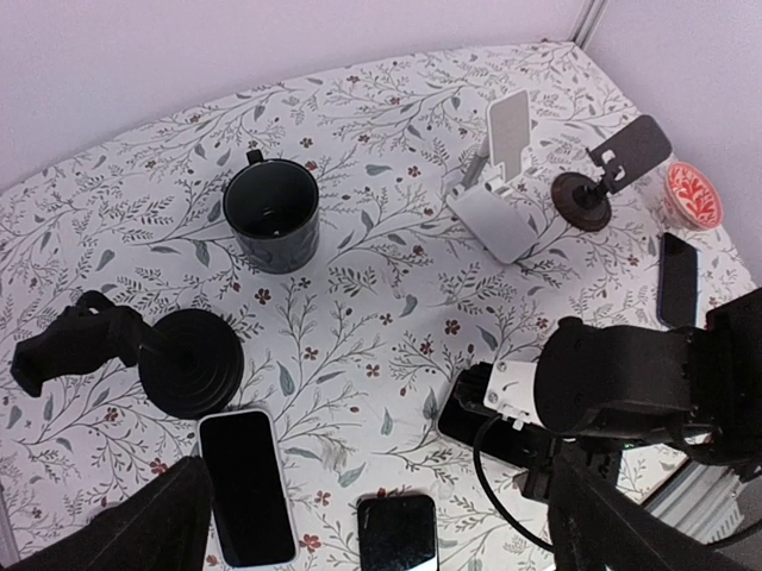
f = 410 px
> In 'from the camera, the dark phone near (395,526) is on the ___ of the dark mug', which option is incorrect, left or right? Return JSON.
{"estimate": "left"}
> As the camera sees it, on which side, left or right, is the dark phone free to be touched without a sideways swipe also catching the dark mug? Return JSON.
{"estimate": "right"}
